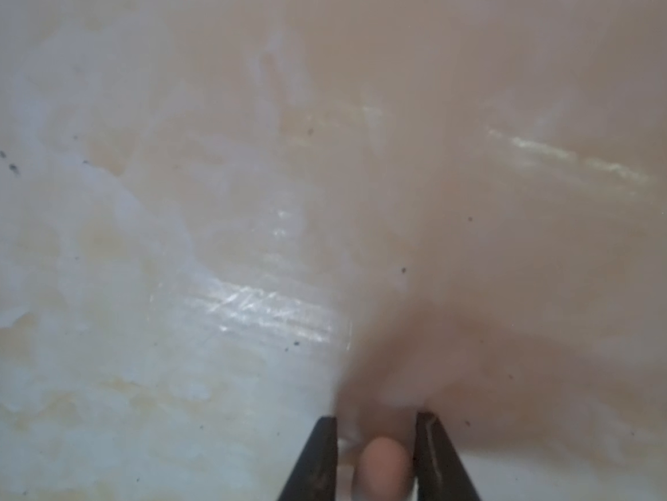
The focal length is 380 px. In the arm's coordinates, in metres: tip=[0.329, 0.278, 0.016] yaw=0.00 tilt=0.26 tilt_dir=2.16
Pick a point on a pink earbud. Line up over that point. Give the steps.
Pink earbud: pixel (381, 475)
Where the gripper would land: (374, 439)
Offset right in the image ≈ 0.002 m
Offset up in the image ≈ -0.003 m
Image right, in the arm's axes = (cos(yaw), sin(yaw)) = (cos(0.00), sin(0.00)) = (1.000, 0.000)
Image up, in the arm's axes = (-sin(yaw), cos(yaw)) = (0.000, 1.000)
Move = offset right × image right + offset up × image up = 0.002 × (1.000, 0.000) + (-0.003) × (0.000, 1.000) = (0.002, -0.003) m
New position = tip + move = (0.329, 0.278) + (0.002, -0.003) = (0.331, 0.275) m
Distance to move = √(0.002² + (-0.003)²) = 0.004 m
Lined up before the move (within 0.02 m)? 0.004 < 0.02, so yes
